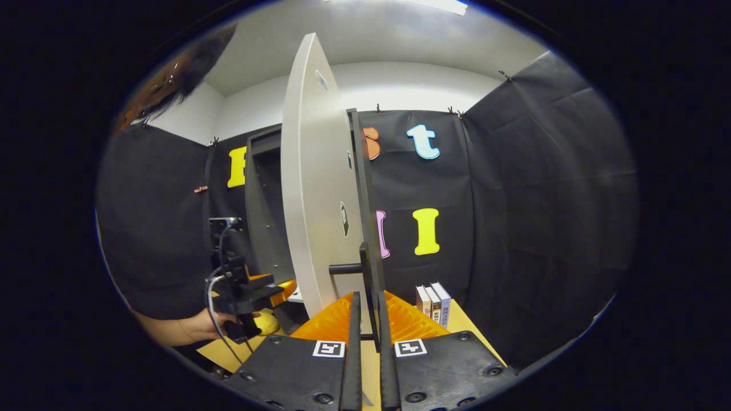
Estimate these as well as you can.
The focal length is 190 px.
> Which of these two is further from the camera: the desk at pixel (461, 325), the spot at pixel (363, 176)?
I'd go with the desk at pixel (461, 325).
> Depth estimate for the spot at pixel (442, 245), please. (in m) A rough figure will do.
The camera is 0.93 m from the spot at pixel (442, 245).
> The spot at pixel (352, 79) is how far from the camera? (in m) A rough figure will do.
Its depth is about 1.09 m.
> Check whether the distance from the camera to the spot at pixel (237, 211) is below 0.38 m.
No.
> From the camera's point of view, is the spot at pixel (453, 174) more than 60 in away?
No.
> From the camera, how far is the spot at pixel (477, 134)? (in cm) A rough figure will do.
I'd say 85 cm.
